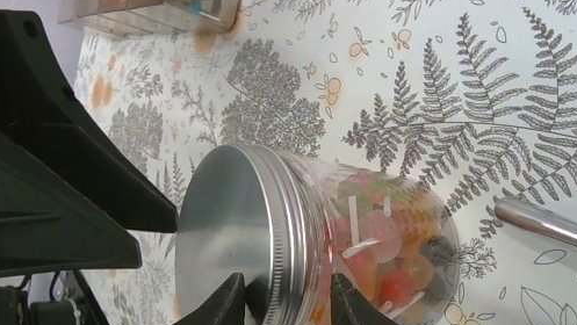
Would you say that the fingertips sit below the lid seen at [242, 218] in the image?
Yes.

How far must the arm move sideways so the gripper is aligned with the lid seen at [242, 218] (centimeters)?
Roughly 1.6 cm to the left.

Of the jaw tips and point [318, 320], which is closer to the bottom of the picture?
Point [318, 320] is closer to the bottom edge than the jaw tips.

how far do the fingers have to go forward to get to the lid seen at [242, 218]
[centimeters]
The lid seen at [242, 218]: 2.0 cm.

